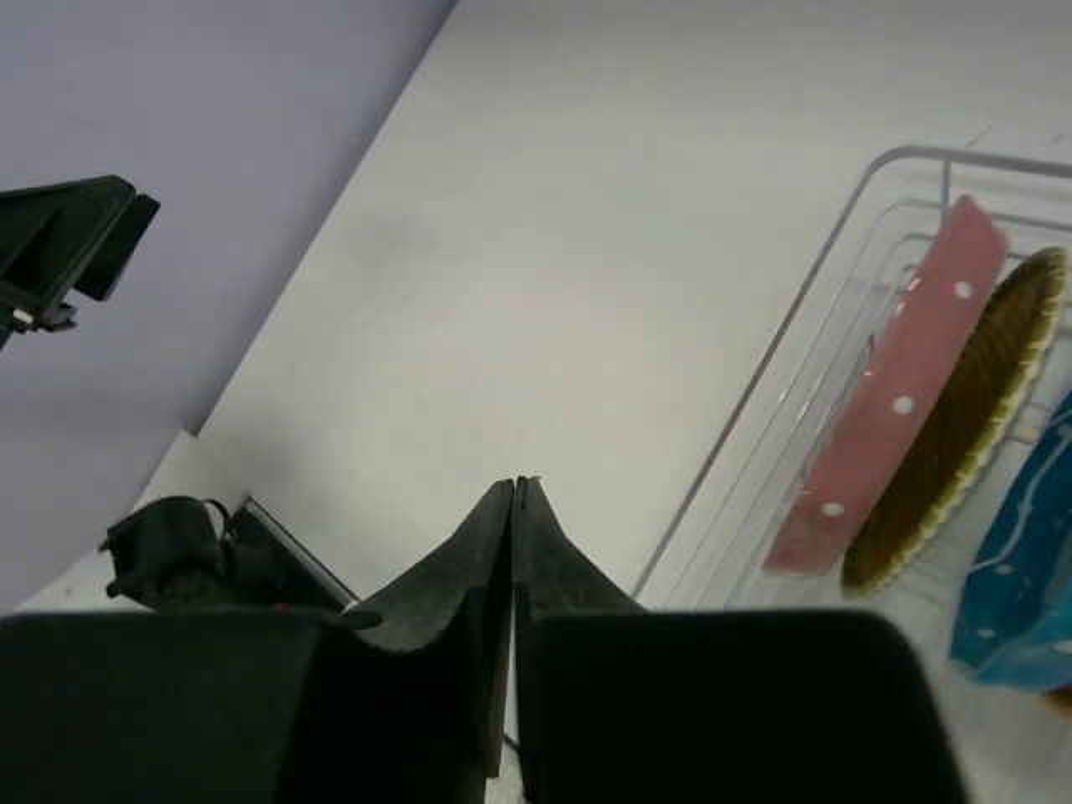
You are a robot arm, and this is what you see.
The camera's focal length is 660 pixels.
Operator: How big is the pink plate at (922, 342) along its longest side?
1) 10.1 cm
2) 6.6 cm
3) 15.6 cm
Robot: 3
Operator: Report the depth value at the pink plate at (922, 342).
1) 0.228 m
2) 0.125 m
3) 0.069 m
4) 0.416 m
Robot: 1
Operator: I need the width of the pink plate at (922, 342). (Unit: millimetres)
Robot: 26 mm
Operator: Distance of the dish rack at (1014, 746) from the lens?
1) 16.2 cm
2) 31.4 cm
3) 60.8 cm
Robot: 2
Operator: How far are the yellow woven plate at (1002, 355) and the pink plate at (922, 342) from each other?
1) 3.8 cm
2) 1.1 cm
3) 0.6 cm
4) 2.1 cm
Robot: 1
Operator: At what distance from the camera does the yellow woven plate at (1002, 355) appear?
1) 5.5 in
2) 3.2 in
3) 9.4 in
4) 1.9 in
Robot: 3
